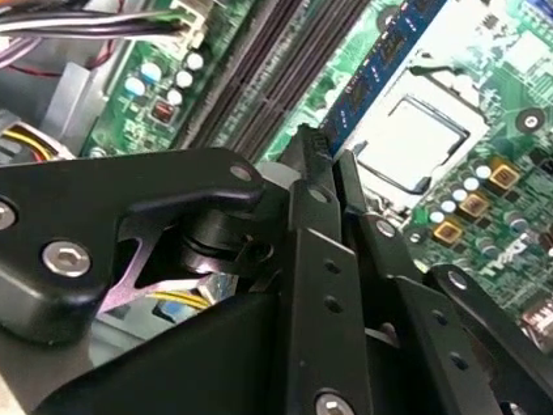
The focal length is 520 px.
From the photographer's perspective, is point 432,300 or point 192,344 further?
point 432,300

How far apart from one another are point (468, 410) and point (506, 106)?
0.559 feet

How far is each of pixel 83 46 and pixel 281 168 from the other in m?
0.131

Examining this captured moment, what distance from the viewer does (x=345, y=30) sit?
197mm

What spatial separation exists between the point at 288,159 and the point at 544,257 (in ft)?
0.559

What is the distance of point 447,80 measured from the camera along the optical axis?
0.207 meters

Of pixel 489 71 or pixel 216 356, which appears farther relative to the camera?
pixel 489 71

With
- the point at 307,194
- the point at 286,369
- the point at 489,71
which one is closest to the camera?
the point at 286,369

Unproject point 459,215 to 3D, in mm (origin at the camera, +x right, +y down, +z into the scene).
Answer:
(86, 4, 244)

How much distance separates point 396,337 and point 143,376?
0.049 m

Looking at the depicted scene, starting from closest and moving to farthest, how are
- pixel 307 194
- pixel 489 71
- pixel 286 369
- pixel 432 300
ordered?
1. pixel 286 369
2. pixel 432 300
3. pixel 307 194
4. pixel 489 71

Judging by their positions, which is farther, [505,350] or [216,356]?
[505,350]

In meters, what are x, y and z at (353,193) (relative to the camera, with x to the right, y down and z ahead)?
(0.021, -0.004, 0.143)

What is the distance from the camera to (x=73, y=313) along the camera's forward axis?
0.233ft

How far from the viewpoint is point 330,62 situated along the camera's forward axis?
20.6 centimetres

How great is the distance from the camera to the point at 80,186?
0.291 ft

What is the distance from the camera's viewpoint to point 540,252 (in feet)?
0.845

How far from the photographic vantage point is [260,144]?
22.5 centimetres

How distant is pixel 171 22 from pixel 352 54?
0.239 feet

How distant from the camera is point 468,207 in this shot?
0.234 meters

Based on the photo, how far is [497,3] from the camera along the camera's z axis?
0.182 meters

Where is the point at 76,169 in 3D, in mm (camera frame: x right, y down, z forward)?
(-35, -7, 92)
